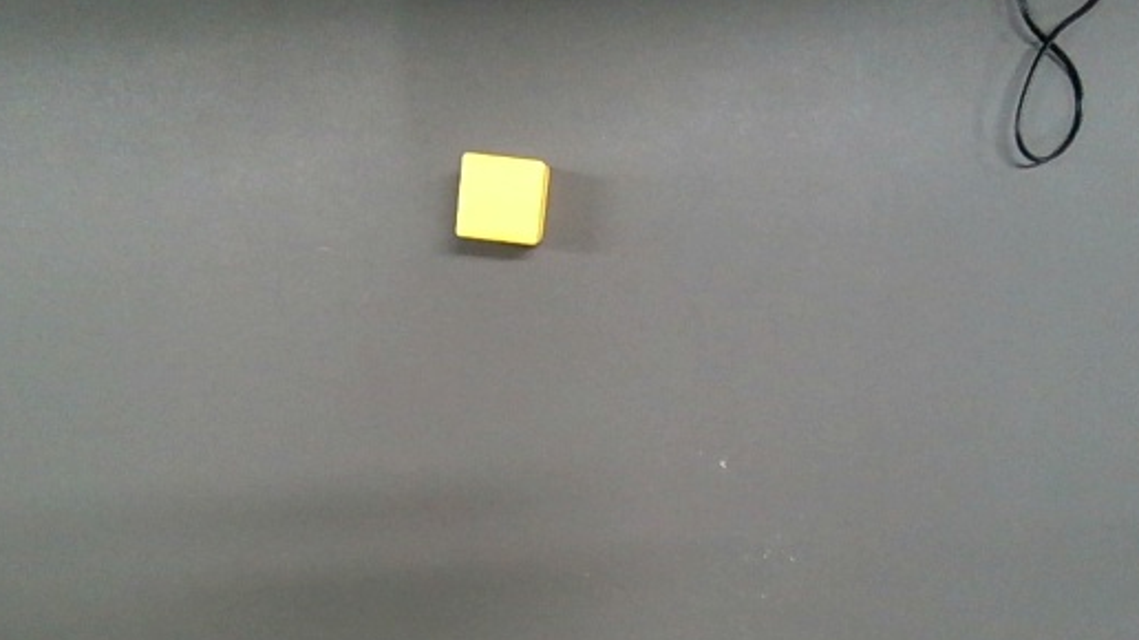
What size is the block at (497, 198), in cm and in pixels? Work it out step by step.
True span ≈ 5.2 cm
Edges: (460, 194), (545, 204)
Apparent span = √((545 - 460)² + (204 - 194)²) = 86 px
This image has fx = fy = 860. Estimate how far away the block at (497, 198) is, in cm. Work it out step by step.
Depth = focal length · true span / apparent span = 860 · 5.2 / 86 = 52.0 cm
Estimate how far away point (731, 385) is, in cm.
57.9
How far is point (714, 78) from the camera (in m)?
0.540
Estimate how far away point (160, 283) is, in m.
0.592
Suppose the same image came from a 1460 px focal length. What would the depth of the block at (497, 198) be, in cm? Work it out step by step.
Depth = focal length · true span / apparent span = 1460 · 5.2 / 86 = 88.3 cm
